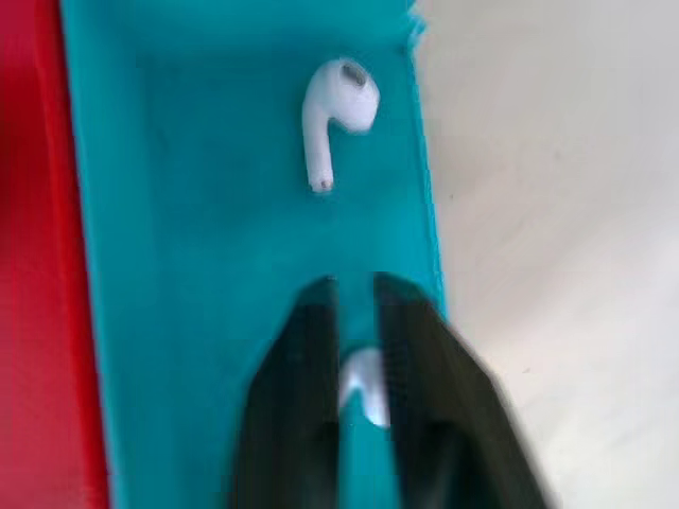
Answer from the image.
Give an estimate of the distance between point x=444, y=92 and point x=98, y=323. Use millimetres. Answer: Around 127 millimetres
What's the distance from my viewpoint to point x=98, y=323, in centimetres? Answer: Around 7.9 centimetres
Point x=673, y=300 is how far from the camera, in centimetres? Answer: Around 15.2 centimetres
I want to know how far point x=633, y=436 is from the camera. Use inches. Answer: Around 5.9 inches
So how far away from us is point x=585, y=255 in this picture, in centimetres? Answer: Around 15.1 centimetres
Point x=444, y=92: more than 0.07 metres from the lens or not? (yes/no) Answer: Yes
